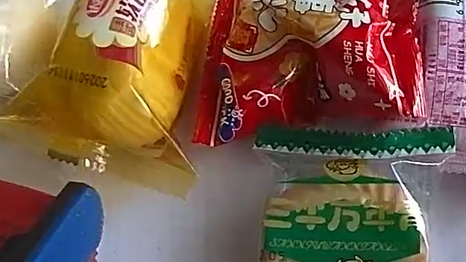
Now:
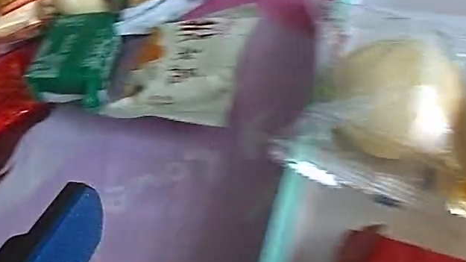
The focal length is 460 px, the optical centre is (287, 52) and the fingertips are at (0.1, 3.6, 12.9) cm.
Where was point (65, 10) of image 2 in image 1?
out of view
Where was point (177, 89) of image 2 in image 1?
out of view
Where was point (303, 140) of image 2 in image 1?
out of view
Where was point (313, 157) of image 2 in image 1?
out of view
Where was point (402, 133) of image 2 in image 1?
out of view
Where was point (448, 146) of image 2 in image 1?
[11, 76]
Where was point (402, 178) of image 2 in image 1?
out of view
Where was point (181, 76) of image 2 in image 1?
out of view
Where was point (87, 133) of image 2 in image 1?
out of view
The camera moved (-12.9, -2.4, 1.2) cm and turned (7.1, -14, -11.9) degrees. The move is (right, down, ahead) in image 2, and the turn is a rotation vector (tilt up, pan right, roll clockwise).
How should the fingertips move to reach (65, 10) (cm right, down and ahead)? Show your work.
In image 1: out of view, so can't triangulate
Depth ≈ 27.1 cm
Right of the camera ≈ -14.4 cm
Down from the camera ≈ -2.8 cm
From the fingertips = (right, down, depth) − fingertips = (-14.4, -2.8, 27.1) − (0.1, 3.6, 12.9) = (-14.5, -6.4, 14.2) cm
Between the fingers? no
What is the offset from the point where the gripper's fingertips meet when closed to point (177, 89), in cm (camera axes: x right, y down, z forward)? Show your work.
In image 1: out of view, so can't triangulate
Depth ≈ 22.2 cm
Right of the camera = (x − centre x) × depth / focal length = (177 − 287) × 22.2 / 460 = -5.3 cm
Down from the camera = (y − centre y) × depth / focal length = (89 − 52) × 22.2 / 460 = 1.8 cm
From the fingertips = (right, down, depth) − fingertips = (-5.3, 1.8, 22.2) − (0.1, 3.6, 12.9) = (-5.4, -1.8, 9.3) cm
Between the fingers? no
